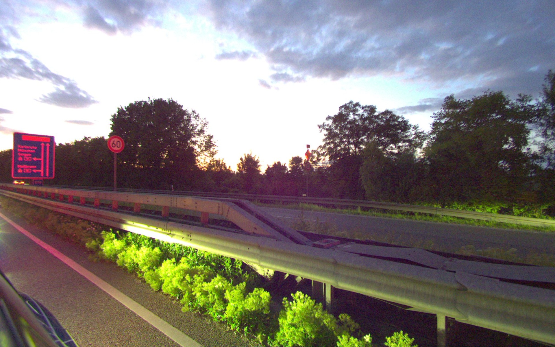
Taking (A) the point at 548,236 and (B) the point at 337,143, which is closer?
(A) the point at 548,236

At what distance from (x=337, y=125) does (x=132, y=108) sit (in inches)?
1048

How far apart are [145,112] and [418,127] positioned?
30.1 meters

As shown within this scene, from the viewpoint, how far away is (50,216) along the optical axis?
8711 mm

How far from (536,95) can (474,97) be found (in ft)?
7.89

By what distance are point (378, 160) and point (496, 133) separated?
6278 mm

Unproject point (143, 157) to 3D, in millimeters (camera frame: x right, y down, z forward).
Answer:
(-14729, -1682, 32658)

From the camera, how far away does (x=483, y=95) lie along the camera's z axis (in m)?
13.1

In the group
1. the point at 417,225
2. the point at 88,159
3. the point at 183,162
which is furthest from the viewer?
the point at 88,159

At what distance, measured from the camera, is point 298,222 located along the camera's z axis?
11401mm

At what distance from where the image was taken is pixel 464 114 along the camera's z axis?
14.6m

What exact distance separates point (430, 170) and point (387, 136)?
45.9 feet

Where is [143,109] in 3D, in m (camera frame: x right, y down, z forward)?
(-17.30, -8.12, 38.44)

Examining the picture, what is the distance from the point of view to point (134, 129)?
3546 centimetres

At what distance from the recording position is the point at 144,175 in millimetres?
38080

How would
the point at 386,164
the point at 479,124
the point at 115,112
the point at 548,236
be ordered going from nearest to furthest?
the point at 548,236
the point at 479,124
the point at 386,164
the point at 115,112

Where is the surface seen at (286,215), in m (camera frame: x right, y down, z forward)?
(0.66, 2.09, 14.52)

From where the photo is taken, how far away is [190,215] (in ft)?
25.9

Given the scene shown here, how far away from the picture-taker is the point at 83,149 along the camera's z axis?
2091 inches

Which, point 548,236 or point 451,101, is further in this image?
point 451,101

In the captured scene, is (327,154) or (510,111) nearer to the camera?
(510,111)

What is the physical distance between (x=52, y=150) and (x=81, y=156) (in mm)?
34368

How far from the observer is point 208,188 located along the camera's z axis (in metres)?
46.6
